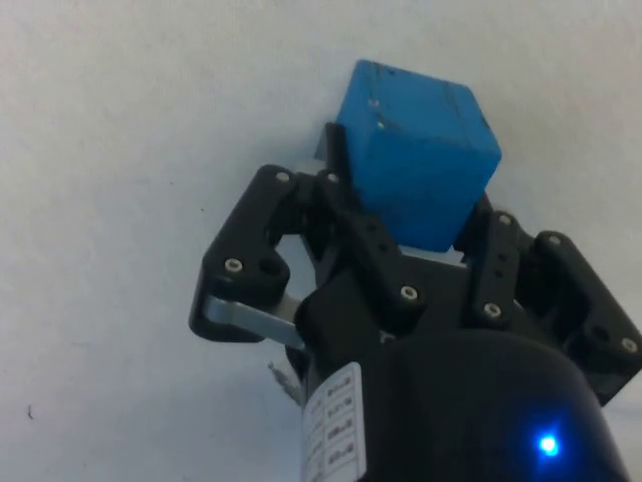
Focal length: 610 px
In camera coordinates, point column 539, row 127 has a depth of 10.5 inches.
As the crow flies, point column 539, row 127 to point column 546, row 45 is 1.5 inches.
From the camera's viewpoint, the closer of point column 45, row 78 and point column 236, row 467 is point column 45, row 78.
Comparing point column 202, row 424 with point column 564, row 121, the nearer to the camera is point column 564, row 121.
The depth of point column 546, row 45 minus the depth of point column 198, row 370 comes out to -4.8 inches.
